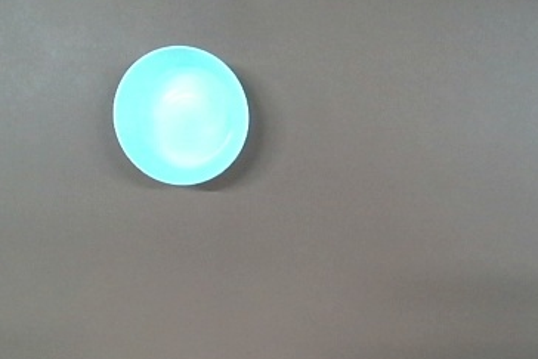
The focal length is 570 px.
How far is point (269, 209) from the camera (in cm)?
56.5
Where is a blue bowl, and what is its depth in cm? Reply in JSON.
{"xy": [181, 108], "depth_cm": 54.1}
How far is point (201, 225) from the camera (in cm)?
56.8
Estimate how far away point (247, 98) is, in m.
0.545
